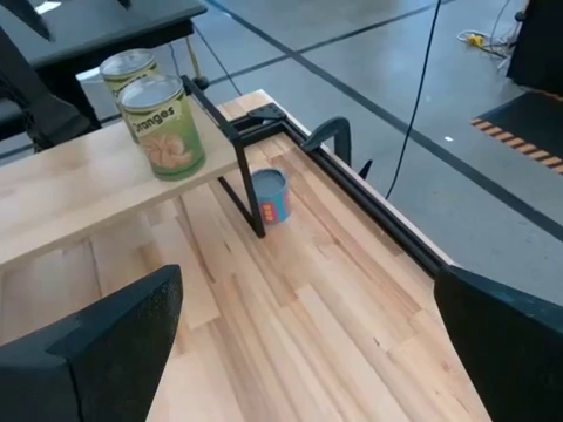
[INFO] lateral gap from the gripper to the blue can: left: 21 mm
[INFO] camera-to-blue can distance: 541 mm
